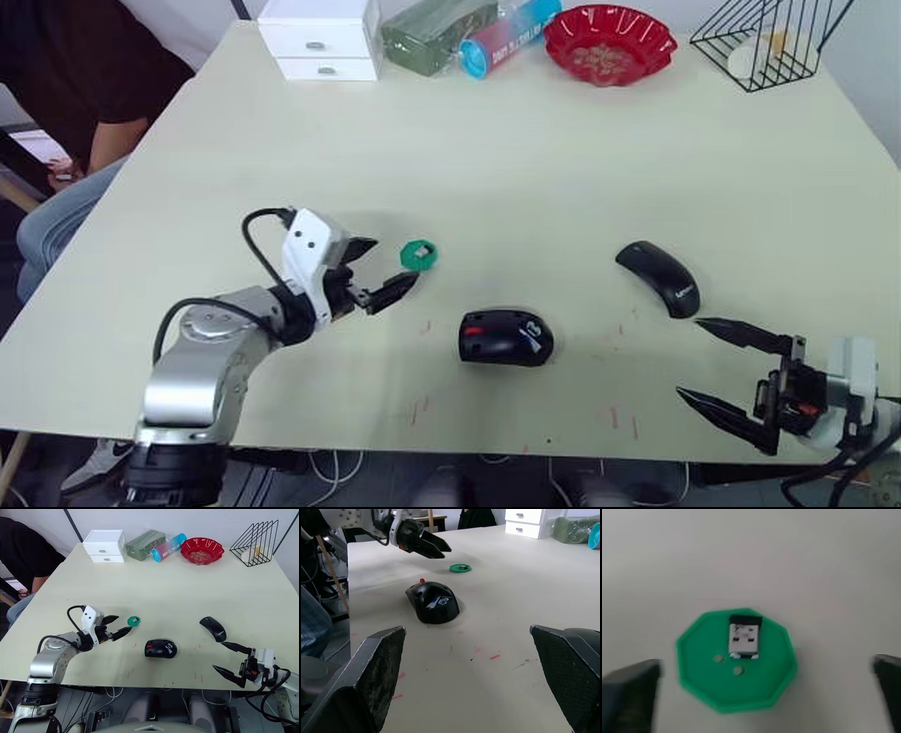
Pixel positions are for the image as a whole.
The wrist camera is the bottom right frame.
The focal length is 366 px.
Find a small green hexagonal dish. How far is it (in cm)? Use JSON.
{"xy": [735, 662], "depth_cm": 14.8}
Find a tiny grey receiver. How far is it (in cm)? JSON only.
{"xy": [745, 638], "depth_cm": 15.2}
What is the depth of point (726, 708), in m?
0.135
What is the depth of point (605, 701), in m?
0.070
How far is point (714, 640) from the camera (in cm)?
15.4
